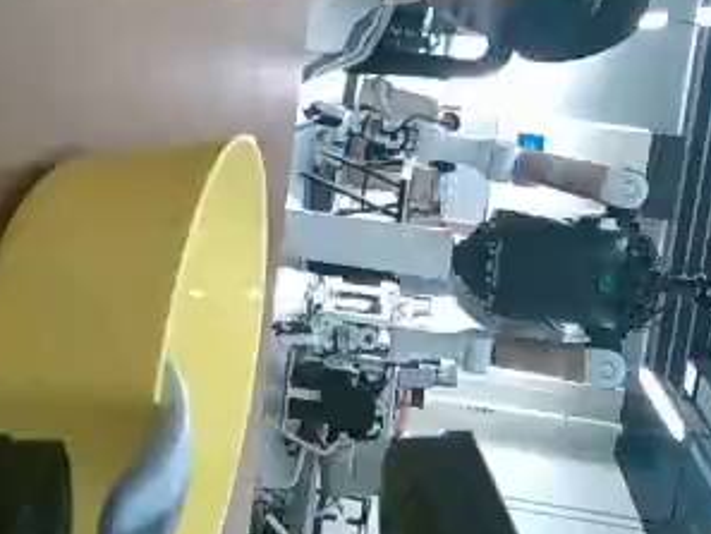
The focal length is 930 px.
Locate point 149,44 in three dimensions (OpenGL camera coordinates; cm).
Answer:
(-6.6, 7.1, -28.7)

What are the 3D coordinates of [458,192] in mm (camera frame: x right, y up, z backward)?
(585, 437, -5373)

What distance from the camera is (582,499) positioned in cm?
663.4

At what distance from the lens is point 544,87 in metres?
6.283

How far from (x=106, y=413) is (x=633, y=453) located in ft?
22.559

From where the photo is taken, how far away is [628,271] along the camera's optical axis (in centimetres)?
209.7

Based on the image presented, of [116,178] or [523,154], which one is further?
[523,154]

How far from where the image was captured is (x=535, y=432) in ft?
22.433

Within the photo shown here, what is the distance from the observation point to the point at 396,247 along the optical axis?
7.548 feet

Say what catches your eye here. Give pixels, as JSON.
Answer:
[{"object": "spoon", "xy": [147, 475]}]

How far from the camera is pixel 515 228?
2.151m

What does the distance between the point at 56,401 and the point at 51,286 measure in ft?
0.076

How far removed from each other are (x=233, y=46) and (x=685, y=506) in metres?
6.488

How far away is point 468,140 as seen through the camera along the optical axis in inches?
88.73

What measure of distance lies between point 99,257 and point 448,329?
2.120m

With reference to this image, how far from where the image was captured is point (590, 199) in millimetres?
2226

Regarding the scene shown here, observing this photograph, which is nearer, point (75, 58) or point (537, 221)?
point (75, 58)

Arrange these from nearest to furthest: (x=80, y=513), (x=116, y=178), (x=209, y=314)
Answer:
(x=80, y=513) → (x=116, y=178) → (x=209, y=314)
